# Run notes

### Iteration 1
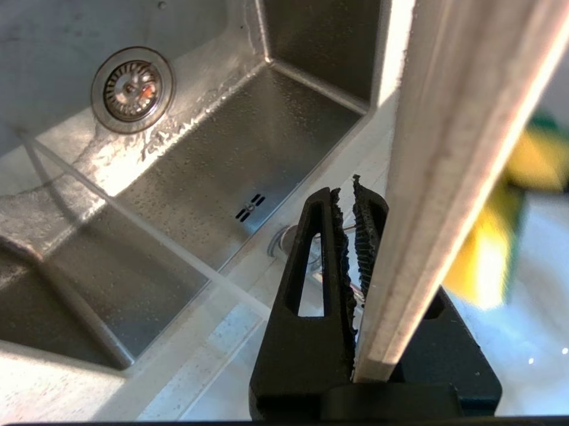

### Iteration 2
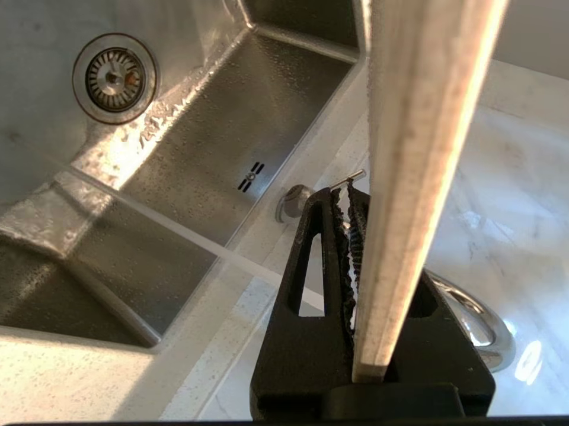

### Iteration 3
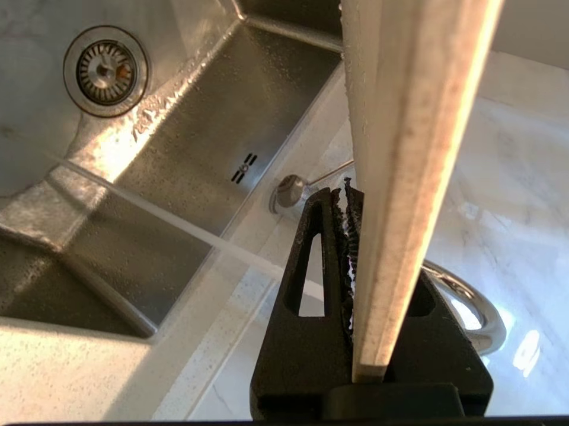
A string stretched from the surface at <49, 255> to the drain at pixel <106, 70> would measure 26.3 cm.
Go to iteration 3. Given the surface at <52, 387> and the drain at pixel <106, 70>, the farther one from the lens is the drain at pixel <106, 70>.
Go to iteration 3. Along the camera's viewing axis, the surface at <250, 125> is 57.4 cm out.
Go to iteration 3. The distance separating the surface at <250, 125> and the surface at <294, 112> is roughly 6.7 cm.
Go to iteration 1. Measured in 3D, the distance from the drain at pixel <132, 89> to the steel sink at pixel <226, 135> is 15.1 cm.
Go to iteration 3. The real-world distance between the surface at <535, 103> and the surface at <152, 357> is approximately 67.4 cm.
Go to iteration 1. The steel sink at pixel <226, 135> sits 60.7 cm from the camera.
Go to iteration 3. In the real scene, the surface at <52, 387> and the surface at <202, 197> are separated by 27.8 cm, point to point.
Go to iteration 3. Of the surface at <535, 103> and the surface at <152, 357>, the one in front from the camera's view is the surface at <152, 357>.
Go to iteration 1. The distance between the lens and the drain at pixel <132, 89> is 50.8 cm.
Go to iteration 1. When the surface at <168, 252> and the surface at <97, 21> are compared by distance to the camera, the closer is the surface at <97, 21>.
